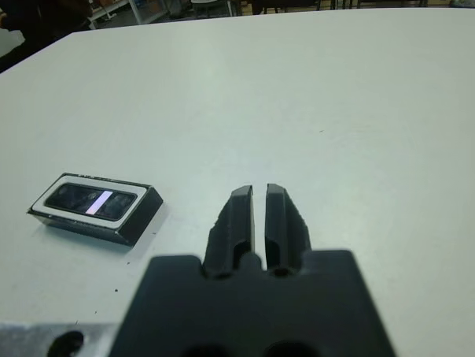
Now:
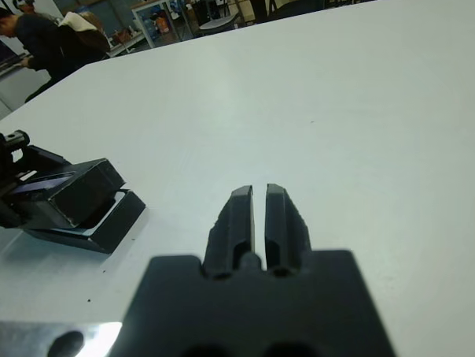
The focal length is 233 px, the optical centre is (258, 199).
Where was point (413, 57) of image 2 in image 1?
[411, 74]
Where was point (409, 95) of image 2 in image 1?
[406, 114]
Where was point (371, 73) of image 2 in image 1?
[373, 86]
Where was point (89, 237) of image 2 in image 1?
[116, 230]
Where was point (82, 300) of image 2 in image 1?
[108, 290]
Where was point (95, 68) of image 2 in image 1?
[80, 39]
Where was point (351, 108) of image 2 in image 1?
[355, 120]
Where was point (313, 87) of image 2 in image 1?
[319, 93]
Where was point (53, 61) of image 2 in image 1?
[28, 21]
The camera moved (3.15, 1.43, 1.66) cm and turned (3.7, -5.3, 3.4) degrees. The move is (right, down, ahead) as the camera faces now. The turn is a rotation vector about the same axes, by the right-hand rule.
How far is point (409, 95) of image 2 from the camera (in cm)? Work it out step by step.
In image 1: (406, 114)
Lens distortion: small
With the camera's turn undone = (406, 114) rotated by (-3.7, 5.3, -3.4) degrees = (429, 116)
Shift in y = 116 − 95 = 21 px
Pixels from centre = 116 − 199 = -83 px
Depth = (focal length × move down − pixels from centre × move ahead) / shift = (233 × 1.43 − (-83) × 1.66) / 21 = (333.19 − (-137.78)) / 21 = 470.97 / 21 = 22.4 cm
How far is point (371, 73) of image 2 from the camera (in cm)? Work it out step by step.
In image 1: (373, 86)
Lens distortion: small
With the camera's turn undone = (373, 86) rotated by (-3.7, 5.3, -3.4) degrees = (390, 92)
Shift in x = 390 − 371 = 19 px
Pixels from centre = 390 − 258 = 132 px
Depth = (focal length × move right − pixels from centre × move ahead) / shift = (233 × 3.15 − 132 × 1.66) / 19 = (733.95 − 219.12) / 19 = 514.83 / 19 = 27.1 cm
